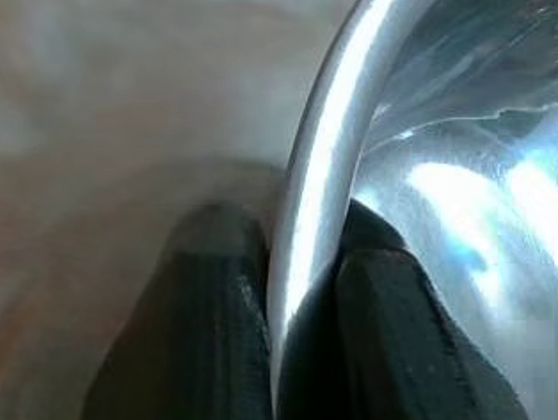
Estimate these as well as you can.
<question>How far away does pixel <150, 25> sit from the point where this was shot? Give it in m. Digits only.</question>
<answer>0.155</answer>
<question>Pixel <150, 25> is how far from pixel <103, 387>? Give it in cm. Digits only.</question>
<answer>10.7</answer>
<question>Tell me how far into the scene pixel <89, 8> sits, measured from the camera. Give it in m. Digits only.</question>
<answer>0.147</answer>
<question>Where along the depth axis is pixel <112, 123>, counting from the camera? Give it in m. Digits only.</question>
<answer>0.141</answer>
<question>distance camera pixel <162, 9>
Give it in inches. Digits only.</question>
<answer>6.2</answer>
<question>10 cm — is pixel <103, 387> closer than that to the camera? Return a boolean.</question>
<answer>true</answer>
